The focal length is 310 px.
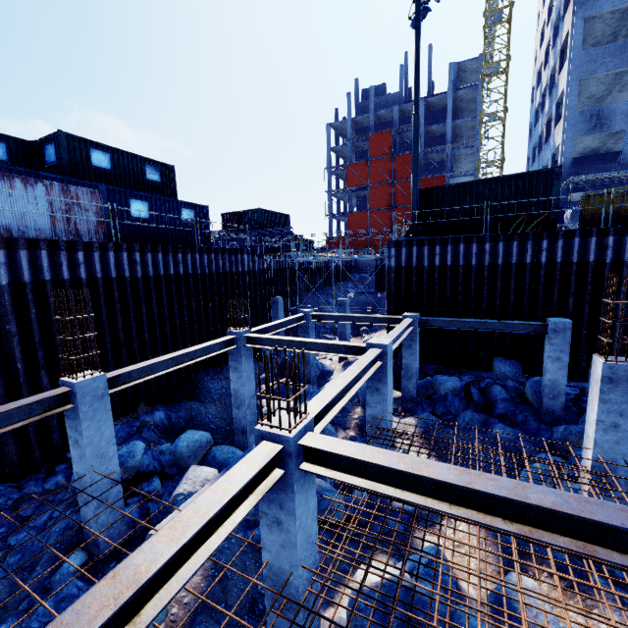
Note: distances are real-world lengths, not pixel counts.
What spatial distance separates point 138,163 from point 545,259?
20348mm

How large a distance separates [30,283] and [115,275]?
249 cm

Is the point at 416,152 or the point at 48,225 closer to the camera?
the point at 48,225

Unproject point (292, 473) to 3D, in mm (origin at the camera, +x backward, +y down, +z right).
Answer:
(-4070, 2067, -273)

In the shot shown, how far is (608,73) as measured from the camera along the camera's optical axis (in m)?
22.3

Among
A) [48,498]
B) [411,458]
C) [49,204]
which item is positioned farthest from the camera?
[49,204]

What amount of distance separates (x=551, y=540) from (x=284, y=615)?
3487 millimetres

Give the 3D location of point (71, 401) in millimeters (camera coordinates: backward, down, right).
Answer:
(-6406, 1792, -4955)

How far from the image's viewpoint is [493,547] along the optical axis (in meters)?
7.62

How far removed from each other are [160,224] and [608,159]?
38.1 m

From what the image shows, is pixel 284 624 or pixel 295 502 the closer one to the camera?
pixel 295 502

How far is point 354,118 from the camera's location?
53938 millimetres

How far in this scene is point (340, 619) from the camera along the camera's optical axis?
5.77 meters

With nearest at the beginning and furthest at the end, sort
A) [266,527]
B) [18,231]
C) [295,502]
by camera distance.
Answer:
[295,502] → [266,527] → [18,231]

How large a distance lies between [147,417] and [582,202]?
66.6ft

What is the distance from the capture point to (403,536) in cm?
851

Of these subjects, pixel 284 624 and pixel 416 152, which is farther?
pixel 416 152

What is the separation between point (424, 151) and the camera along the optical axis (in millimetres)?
48906

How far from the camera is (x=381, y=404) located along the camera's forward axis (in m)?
8.73

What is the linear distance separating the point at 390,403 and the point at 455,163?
191 ft

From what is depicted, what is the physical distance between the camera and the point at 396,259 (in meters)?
15.3

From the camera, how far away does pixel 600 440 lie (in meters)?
6.64

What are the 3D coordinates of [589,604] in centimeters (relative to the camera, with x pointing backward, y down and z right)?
(-626, 580, 549)
